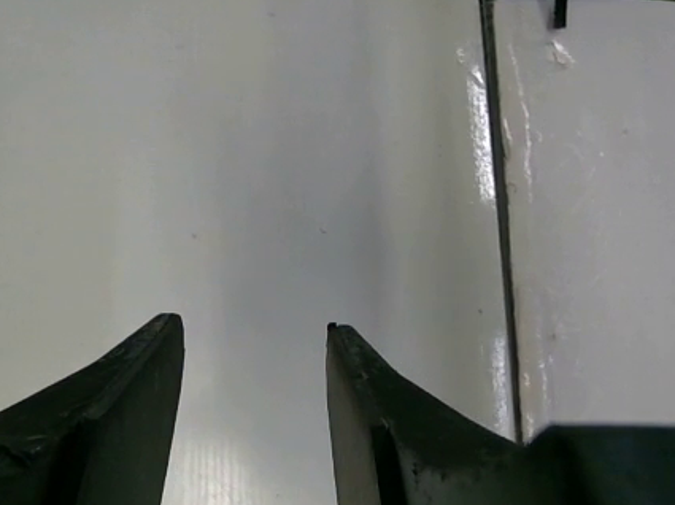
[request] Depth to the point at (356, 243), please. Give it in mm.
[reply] It's about 389 millimeters away.
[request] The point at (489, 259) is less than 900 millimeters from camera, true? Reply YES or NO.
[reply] YES
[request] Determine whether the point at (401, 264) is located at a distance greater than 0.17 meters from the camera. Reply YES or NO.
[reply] YES
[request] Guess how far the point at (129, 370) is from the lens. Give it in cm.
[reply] Roughly 10.3 centimeters.
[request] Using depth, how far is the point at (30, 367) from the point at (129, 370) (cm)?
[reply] The distance is about 29.6 centimeters.
